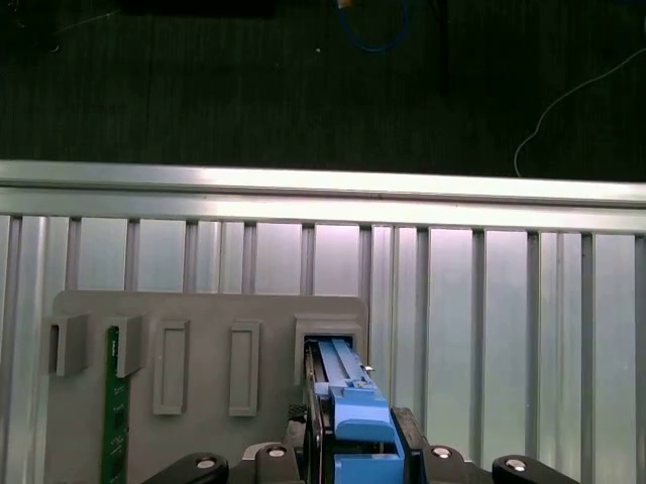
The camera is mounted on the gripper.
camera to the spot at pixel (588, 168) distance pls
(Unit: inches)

44.7 in

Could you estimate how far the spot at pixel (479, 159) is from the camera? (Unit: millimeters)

1119 mm

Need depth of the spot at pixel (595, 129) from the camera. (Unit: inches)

44.9 in

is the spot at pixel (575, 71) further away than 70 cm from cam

yes

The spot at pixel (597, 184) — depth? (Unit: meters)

0.282 m

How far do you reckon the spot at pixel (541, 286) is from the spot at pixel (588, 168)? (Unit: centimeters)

107.9 cm

